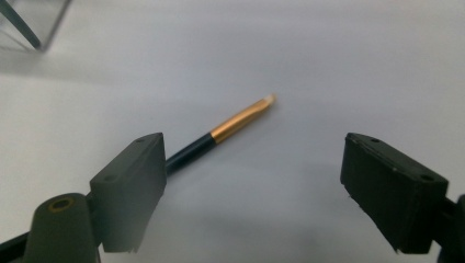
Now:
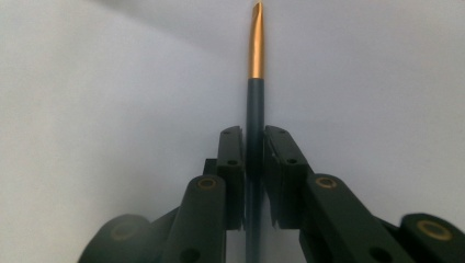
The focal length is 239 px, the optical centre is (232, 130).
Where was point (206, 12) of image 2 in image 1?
[98, 59]
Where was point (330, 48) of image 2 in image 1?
[192, 56]
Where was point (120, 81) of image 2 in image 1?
[37, 125]
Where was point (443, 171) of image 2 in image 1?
[303, 116]
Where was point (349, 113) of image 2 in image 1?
[218, 96]
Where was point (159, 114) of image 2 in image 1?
[71, 140]
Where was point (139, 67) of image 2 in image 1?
[52, 110]
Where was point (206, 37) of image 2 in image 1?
[100, 75]
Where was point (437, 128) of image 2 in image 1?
[287, 87]
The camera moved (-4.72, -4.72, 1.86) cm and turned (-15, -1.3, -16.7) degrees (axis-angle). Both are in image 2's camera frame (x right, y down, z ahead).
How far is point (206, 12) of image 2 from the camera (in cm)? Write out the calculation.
Match in image 1: (98, 59)
Lens distortion: small
Corrected for the turn = (98, 59) rotated by (15, 1.3, 16.7) degrees = (125, -57)
Shift in x = 125 - 206 = -81 px
Pixels from centre = 125 - 232 = -107 px
Depth = (focal length × move right - pixels from centre × move ahead) / shift = (239 × (-4.72) - (-107) × 1.86) / (-81) = (-1128.08 - (-199.02)) / (-81) = -929.06 / (-81) = 11.5 cm
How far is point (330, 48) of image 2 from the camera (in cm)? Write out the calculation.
Match in image 1: (192, 56)
Lens distortion: small
Corrected for the turn = (192, 56) rotated by (15, 1.3, 16.7) degrees = (228, -29)
Shift in x = 228 - 330 = -102 px
Pixels from centre = 228 - 232 = -4 px
Depth = (focal length × move right - pixels from centre × move ahead) / shift = (239 × (-4.72) - (-4) × 1.86) / (-102) = (-1128.08 - (-7.44)) / (-102) = -1120.64 / (-102) = 11.0 cm
